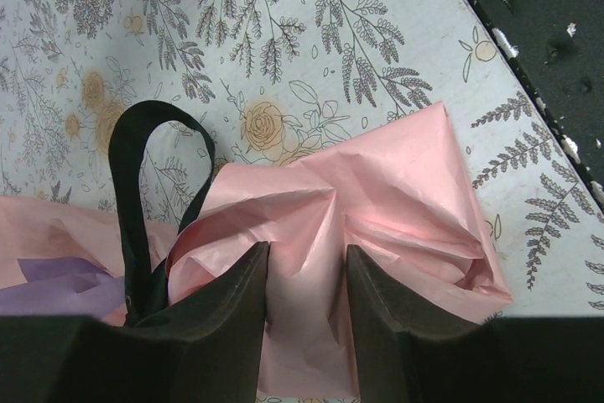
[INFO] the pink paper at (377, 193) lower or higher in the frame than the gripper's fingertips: Higher
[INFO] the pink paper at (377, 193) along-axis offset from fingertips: 1 cm
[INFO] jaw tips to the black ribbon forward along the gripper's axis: 8 cm
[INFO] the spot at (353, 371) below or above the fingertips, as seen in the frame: Below
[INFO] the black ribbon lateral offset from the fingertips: Left by 9 cm
